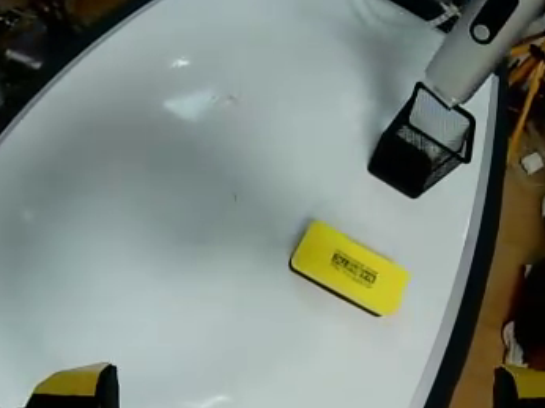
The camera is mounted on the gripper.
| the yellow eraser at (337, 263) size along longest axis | 108 mm. |
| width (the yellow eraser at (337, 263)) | 53 mm. |
